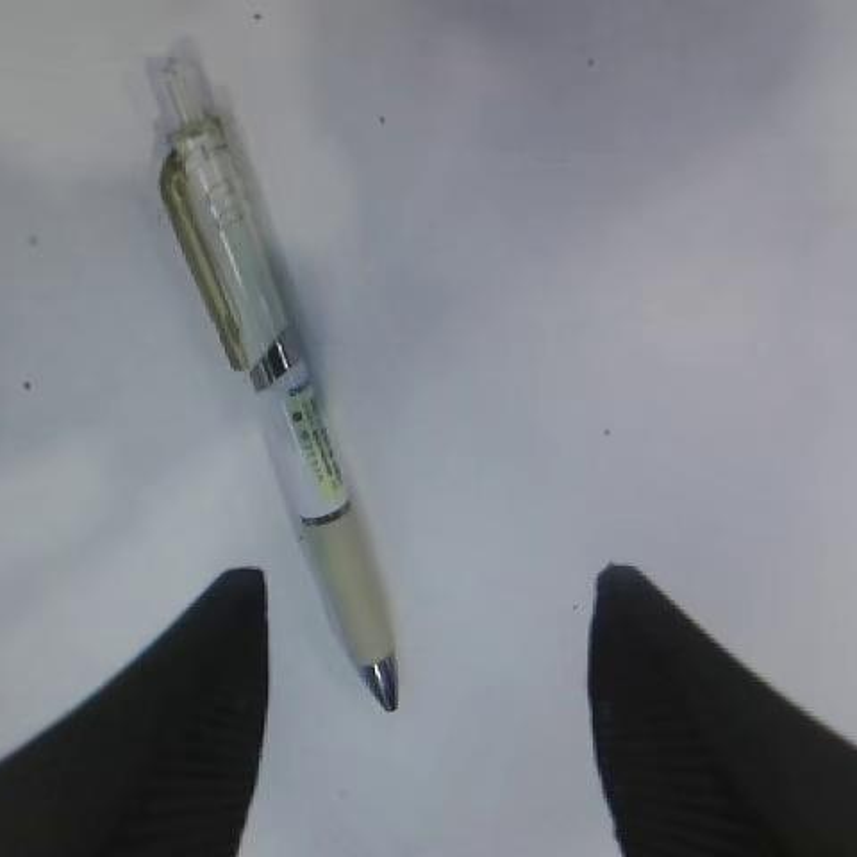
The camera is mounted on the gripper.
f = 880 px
<question>Give the lateral move that would center the gripper on the pen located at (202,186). (in centimeters)</question>
<answer>left by 4.3 centimetres</answer>
<question>Along the gripper's pointing direction, how far is the fingertip plane from the pen in centimeters?</question>
<answer>about 6.8 centimetres</answer>
<question>From the gripper's perspective, how far above or below its aim is the pen in centimeters?</question>
<answer>up by 5.1 centimetres</answer>
